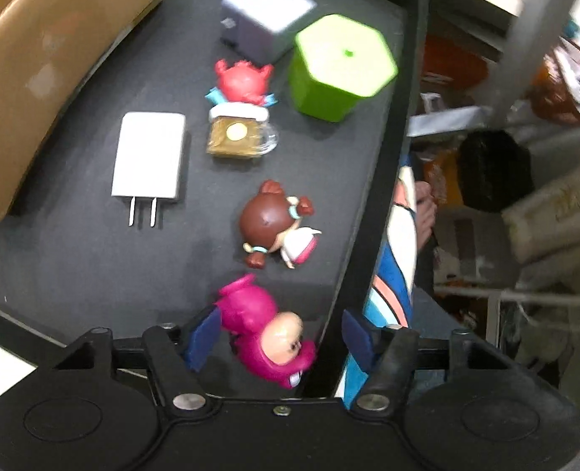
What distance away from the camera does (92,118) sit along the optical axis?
16.6 centimetres

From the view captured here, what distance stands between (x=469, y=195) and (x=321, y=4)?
47.8cm

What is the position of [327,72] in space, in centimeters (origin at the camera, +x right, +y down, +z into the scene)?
(2.1, -8.8, 15.2)

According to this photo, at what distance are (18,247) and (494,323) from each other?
0.68m

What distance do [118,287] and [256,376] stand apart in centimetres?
10.2

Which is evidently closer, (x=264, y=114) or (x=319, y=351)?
(x=264, y=114)

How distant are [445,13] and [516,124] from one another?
10.87 inches

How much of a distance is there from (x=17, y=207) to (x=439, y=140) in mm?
634

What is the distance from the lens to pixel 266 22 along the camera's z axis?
15.1 centimetres

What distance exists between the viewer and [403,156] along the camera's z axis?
181 mm

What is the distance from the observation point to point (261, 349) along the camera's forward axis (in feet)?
0.51

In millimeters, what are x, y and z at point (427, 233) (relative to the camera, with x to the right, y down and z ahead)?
(238, -3, 505)

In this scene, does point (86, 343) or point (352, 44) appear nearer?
point (86, 343)

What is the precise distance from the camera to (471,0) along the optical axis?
0.814 ft

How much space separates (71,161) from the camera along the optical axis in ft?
0.53

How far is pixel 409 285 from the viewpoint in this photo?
0.21m

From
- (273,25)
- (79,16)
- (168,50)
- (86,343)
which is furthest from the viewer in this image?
(168,50)

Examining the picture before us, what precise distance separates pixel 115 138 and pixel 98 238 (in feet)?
0.21

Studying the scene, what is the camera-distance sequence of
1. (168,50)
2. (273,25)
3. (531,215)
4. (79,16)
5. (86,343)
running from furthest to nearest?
(531,215), (168,50), (273,25), (79,16), (86,343)

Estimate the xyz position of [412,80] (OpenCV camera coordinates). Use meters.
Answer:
(0.086, -0.109, 0.188)

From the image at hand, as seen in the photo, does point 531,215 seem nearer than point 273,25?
No

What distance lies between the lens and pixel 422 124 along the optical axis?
52.8cm

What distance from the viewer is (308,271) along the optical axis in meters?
0.20
